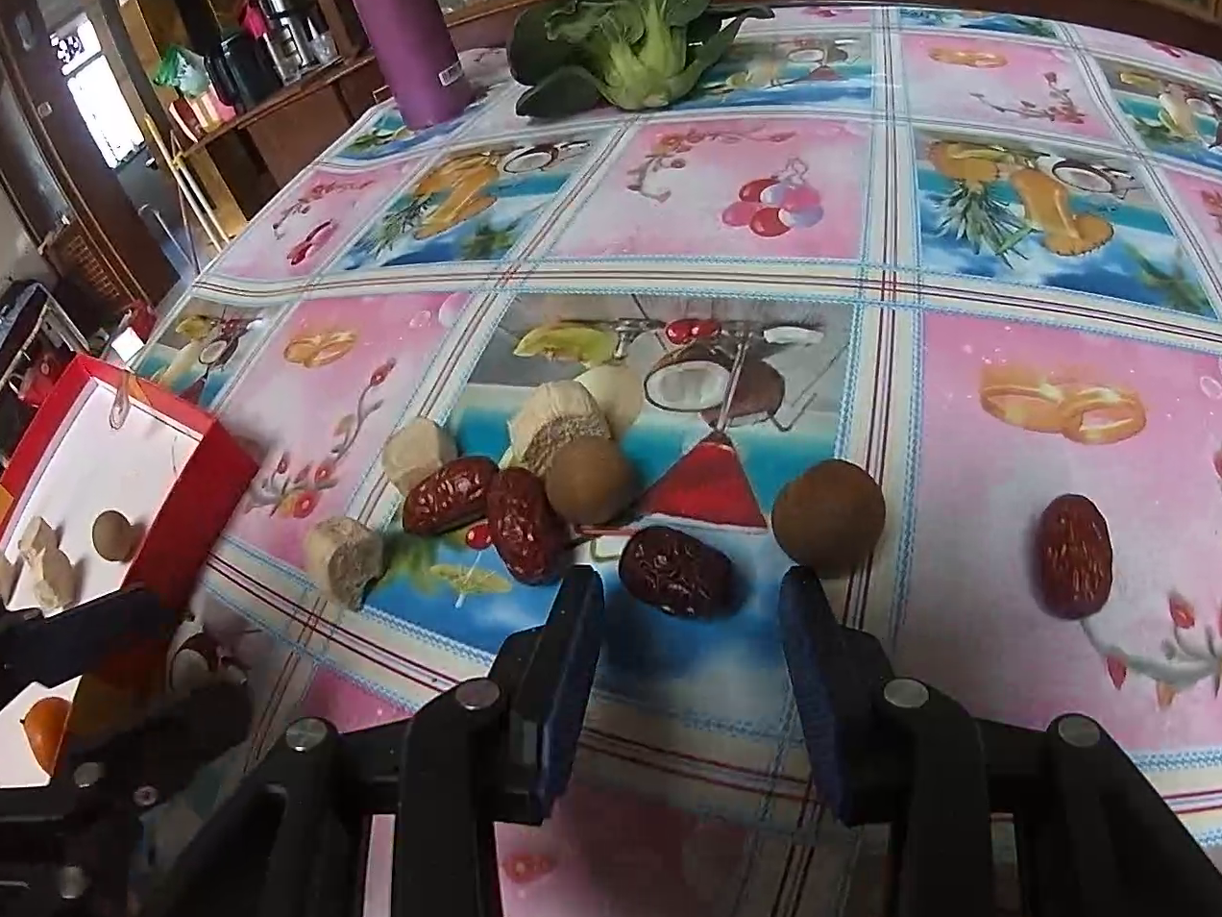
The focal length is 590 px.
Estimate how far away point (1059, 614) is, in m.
0.108
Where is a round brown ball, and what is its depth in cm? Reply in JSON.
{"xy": [828, 513], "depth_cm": 11.5}
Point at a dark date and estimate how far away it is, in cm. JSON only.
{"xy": [668, 569], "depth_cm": 12.1}
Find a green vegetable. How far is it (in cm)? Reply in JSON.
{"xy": [641, 36], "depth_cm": 27.3}
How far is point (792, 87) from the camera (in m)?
0.304
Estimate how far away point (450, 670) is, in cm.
12.8
